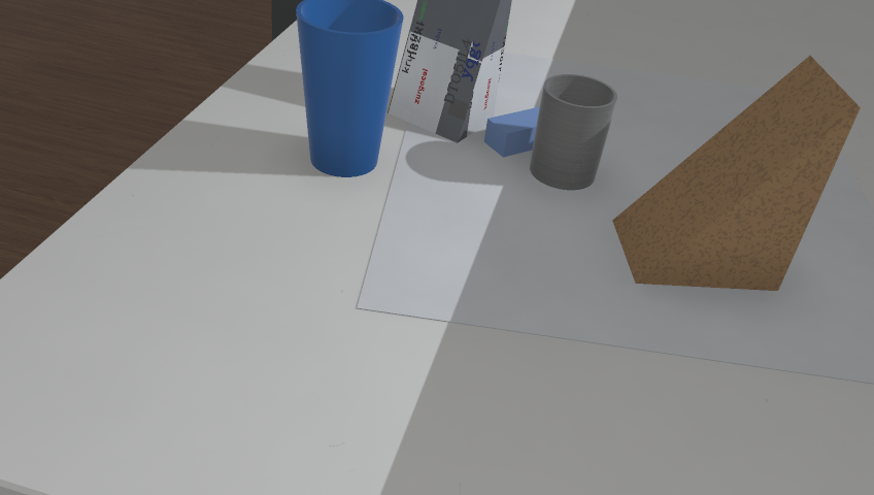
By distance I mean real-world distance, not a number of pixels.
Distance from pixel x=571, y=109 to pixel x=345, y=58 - 0.158 metres
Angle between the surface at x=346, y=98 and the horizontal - 85°
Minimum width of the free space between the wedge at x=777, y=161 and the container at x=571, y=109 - 0.041 metres
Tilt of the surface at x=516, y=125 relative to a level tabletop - 1°
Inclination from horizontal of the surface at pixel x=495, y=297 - 0°
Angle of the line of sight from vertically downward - 53°
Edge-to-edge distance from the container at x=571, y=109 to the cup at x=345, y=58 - 0.106 metres
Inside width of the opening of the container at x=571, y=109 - 0.048 metres
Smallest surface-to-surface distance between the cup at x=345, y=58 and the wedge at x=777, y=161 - 0.173 metres
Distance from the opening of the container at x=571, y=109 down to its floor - 0.065 metres
